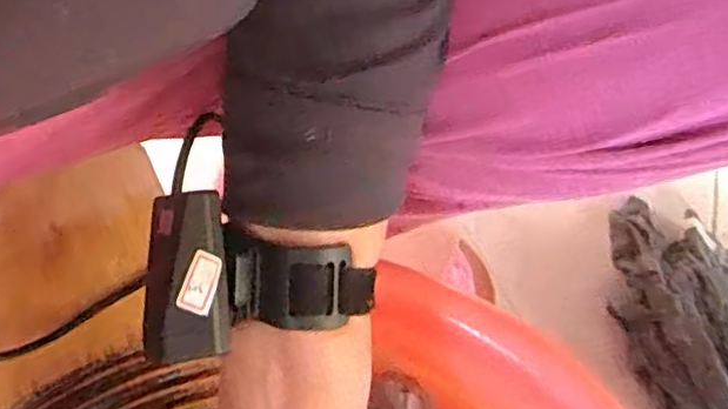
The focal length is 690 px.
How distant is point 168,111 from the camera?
13.88 inches

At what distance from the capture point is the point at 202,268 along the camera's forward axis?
29.0 centimetres

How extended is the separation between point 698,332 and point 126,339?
17.70 inches

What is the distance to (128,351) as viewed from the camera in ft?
1.354

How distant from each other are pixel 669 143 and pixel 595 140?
2.7 cm

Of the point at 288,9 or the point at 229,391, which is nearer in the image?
the point at 288,9

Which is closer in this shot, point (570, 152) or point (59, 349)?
point (570, 152)

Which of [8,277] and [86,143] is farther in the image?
[8,277]

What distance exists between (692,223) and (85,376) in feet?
1.765

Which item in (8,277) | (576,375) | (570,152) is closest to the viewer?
(570,152)

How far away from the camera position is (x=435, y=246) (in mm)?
618

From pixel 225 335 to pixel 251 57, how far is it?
0.392 ft

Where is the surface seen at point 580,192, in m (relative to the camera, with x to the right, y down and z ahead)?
(0.103, -0.007, 0.347)

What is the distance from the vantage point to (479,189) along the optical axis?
36.9 centimetres

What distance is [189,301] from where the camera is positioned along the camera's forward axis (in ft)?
0.945

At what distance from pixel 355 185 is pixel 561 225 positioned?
415 millimetres

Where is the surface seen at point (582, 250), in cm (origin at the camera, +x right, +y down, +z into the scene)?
(19.7, 3.9, 66.6)

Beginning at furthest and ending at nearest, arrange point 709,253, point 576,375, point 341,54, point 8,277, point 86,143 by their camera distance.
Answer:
1. point 709,253
2. point 576,375
3. point 8,277
4. point 86,143
5. point 341,54

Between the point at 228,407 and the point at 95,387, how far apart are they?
0.125 metres

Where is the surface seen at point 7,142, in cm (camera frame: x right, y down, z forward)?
(-16.9, -2.9, 31.2)

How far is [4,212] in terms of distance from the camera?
396mm

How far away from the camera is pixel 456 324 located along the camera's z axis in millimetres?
457

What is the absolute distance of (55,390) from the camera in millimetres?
399
